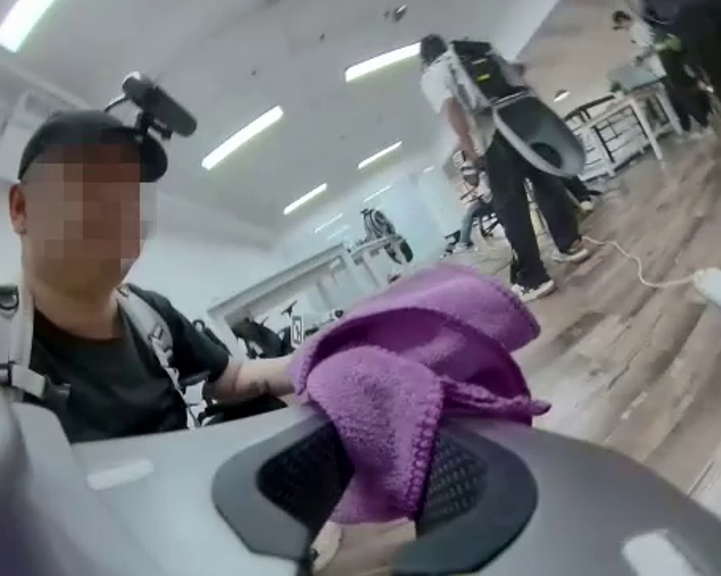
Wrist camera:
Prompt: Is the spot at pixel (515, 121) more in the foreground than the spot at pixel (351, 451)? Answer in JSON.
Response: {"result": false}

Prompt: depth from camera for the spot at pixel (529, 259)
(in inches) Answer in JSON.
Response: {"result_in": 37.9}

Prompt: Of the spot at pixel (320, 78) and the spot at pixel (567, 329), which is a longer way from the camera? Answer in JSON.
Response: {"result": "spot at pixel (320, 78)"}

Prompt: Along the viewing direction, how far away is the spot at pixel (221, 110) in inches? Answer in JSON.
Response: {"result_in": 111.4}

